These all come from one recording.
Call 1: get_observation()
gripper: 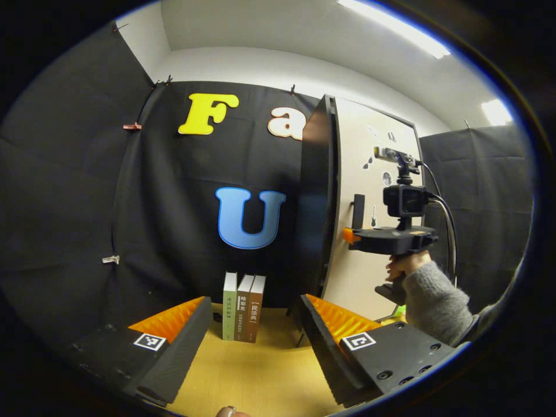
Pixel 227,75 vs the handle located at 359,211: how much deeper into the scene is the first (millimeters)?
464 millimetres more distance.
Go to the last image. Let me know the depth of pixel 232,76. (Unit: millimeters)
It's 908 millimetres away.
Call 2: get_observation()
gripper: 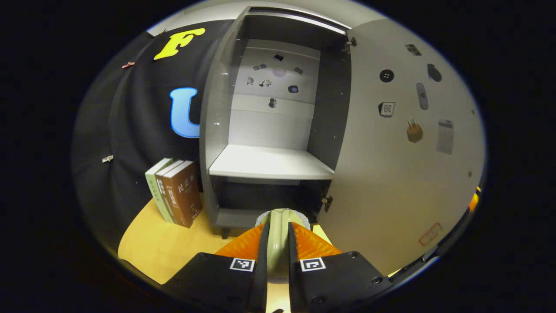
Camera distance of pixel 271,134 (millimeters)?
It's roughly 598 millimetres from the lens.
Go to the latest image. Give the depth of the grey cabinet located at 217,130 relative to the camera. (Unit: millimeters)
Roughly 363 millimetres.
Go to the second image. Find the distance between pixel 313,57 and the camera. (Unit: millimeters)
About 479 millimetres.
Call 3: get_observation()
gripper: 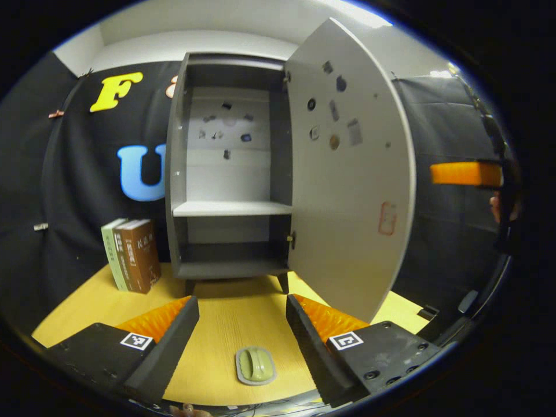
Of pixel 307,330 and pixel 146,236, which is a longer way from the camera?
Pixel 146,236 is the more distant one.
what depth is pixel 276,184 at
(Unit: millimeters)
It's roughly 727 millimetres from the lens.
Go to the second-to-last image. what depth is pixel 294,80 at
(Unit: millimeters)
It's roughly 521 millimetres from the lens.
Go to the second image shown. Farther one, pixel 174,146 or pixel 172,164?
Pixel 174,146, it's more distant.
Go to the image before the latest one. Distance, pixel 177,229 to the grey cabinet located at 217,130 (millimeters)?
They're about 479 millimetres apart.
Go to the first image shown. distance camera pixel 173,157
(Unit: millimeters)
754 millimetres.
